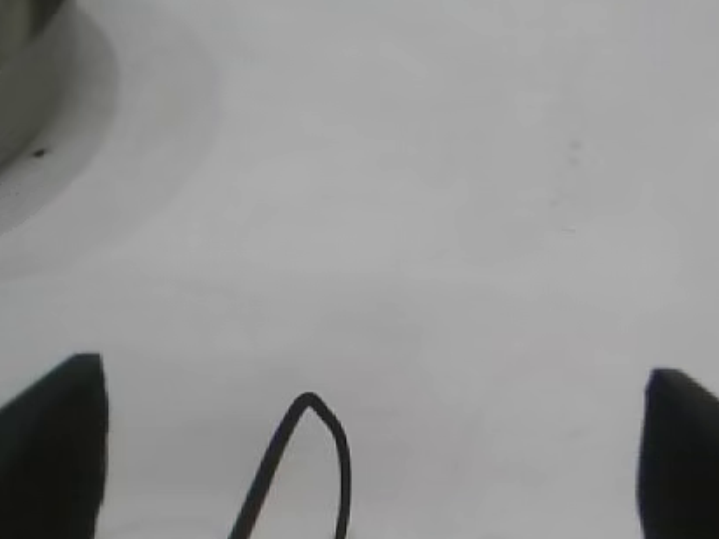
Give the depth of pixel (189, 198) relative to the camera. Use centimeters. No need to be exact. 43 cm
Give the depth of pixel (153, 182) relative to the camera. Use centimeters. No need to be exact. 44 cm
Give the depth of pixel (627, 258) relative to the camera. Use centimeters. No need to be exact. 42 cm
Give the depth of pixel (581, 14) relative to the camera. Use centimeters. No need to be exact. 52 cm
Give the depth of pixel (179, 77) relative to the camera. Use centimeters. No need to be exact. 48 cm
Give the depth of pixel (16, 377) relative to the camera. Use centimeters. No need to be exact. 38 cm
